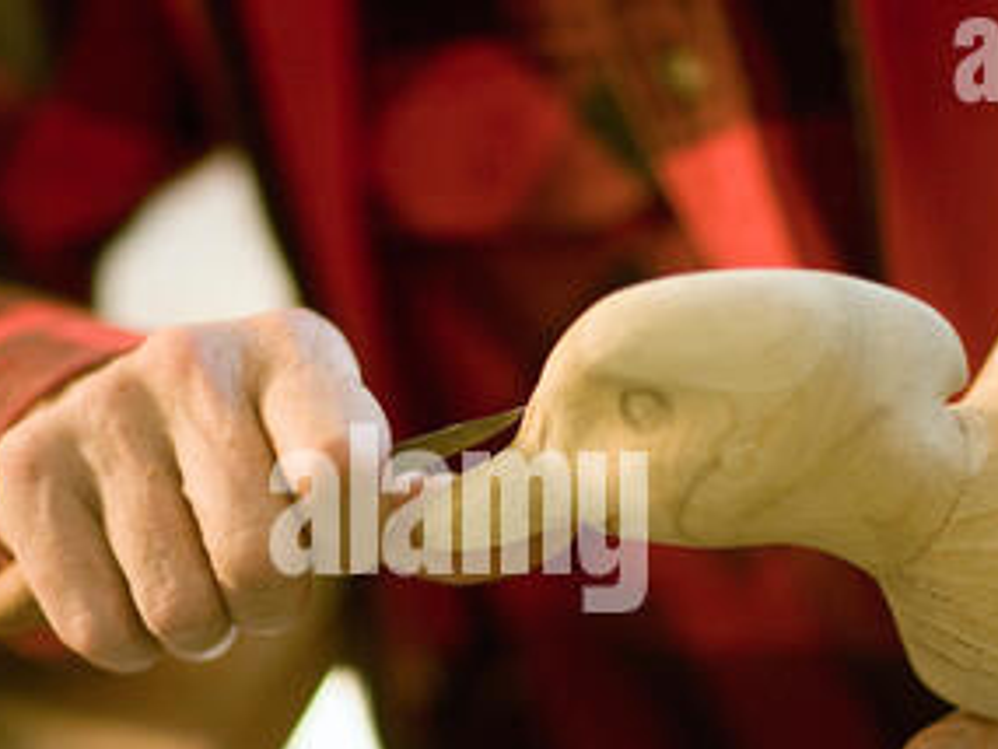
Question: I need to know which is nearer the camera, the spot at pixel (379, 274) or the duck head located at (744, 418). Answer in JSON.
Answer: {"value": "duck head located at (744, 418)"}

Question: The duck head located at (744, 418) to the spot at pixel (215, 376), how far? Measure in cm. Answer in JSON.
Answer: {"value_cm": 16.1}

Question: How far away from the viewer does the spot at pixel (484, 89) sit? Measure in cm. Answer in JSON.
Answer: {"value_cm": 103.3}

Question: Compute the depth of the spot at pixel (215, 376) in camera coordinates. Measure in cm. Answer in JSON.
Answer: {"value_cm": 75.8}

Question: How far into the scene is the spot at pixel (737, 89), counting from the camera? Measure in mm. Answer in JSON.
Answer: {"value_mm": 956}

